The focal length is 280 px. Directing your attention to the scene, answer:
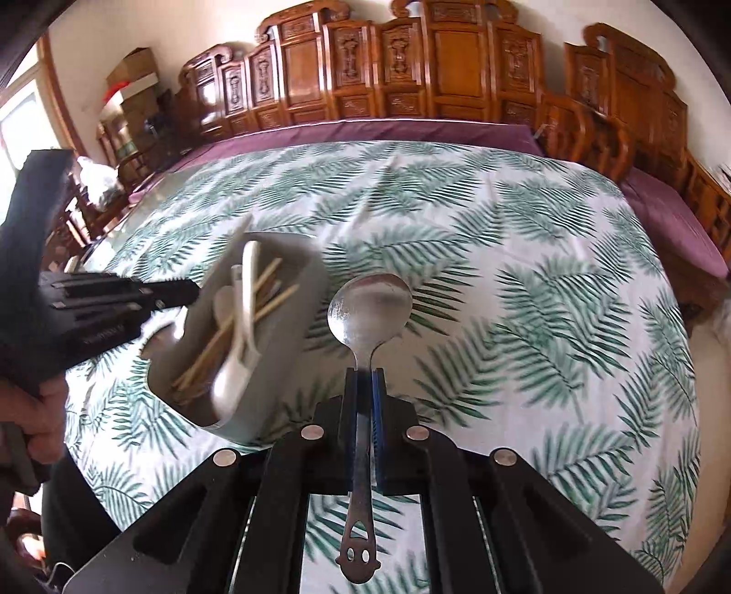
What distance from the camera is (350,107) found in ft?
3.382

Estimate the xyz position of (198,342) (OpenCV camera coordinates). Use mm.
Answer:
(-180, 36, 267)

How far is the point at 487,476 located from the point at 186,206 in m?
0.707

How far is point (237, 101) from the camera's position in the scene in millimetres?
1133

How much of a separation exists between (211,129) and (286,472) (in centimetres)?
191.6

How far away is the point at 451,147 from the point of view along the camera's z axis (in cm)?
48.3

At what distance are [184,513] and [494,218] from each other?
405 mm

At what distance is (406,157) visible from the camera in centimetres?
47.4

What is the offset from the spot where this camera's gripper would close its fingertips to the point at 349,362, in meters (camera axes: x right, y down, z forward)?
(-0.014, 0.011, 0.118)

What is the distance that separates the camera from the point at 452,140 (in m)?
0.753

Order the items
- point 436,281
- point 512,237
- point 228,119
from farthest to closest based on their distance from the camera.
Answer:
point 228,119
point 512,237
point 436,281

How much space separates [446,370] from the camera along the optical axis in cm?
22.9

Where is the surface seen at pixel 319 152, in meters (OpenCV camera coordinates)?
(-0.099, -0.346, 0.551)

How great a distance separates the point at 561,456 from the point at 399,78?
1.288 metres

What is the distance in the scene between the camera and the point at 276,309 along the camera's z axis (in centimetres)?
29.5

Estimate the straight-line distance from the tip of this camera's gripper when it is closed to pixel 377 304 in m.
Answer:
0.040

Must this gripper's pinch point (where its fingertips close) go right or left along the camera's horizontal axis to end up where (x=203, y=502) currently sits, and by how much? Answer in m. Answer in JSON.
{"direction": "left", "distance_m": 0.042}

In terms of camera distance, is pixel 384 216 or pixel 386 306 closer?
pixel 386 306

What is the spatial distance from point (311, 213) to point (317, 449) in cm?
37.7

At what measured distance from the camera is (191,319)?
0.847ft

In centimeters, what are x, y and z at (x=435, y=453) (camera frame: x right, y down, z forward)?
(2.0, 4.1, 7.0)

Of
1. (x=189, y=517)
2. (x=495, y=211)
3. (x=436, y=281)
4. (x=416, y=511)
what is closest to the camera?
(x=189, y=517)

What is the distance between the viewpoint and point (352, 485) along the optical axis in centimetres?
6.7

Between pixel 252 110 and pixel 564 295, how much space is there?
160.7cm

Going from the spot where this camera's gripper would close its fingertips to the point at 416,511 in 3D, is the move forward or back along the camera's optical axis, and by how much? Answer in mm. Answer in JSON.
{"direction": "forward", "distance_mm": 35}

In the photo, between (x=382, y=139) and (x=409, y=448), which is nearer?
(x=409, y=448)

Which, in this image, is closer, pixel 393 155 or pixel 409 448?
pixel 409 448
